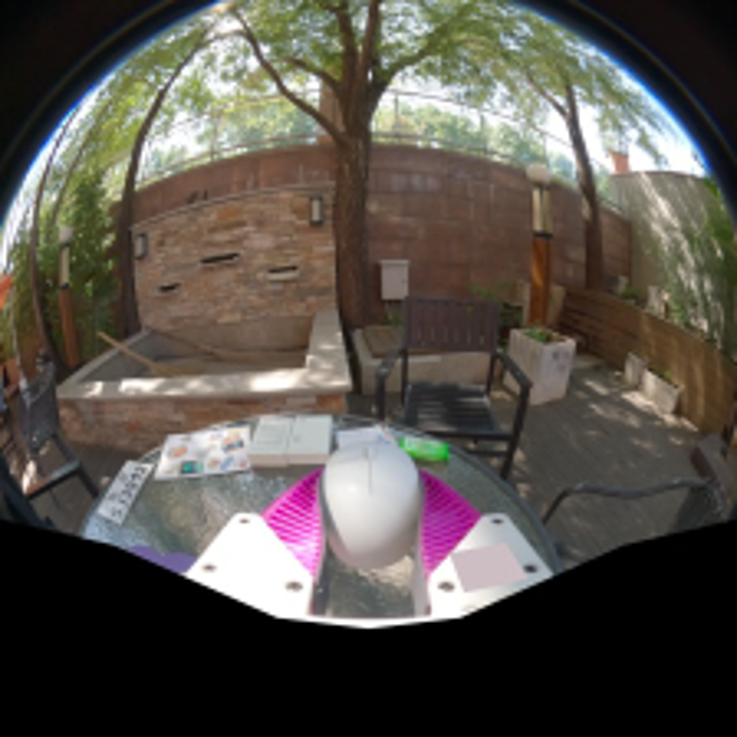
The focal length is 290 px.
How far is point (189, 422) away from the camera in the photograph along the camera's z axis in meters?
1.386

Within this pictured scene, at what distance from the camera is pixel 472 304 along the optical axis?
134.0 centimetres

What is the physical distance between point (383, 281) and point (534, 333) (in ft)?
5.759

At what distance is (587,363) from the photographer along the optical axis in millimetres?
2810

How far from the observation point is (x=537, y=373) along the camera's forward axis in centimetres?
193.7

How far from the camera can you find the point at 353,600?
0.254 m

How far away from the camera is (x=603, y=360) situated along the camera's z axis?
2.800 metres

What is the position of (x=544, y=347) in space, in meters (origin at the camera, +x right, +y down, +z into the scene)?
(1.291, -0.151, 1.835)

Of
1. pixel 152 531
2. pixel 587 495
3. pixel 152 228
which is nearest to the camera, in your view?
pixel 152 531

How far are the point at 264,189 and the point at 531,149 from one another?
12.542 ft

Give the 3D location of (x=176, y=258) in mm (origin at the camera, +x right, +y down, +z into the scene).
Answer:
(-2255, -1277, 2617)

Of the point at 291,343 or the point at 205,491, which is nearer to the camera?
the point at 205,491

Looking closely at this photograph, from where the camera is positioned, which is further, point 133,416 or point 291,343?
point 291,343

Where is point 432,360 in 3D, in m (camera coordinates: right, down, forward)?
(0.528, -0.061, 2.354)

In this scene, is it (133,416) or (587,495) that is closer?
(587,495)

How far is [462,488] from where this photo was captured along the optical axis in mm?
426

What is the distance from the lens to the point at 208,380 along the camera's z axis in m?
1.452

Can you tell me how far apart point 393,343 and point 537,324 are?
139.8 centimetres

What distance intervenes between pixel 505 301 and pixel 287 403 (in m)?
3.349

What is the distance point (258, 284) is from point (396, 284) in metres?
1.556

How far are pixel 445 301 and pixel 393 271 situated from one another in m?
1.911

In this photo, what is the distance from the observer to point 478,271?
3440 mm

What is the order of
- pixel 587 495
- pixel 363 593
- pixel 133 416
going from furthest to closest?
pixel 133 416 → pixel 587 495 → pixel 363 593
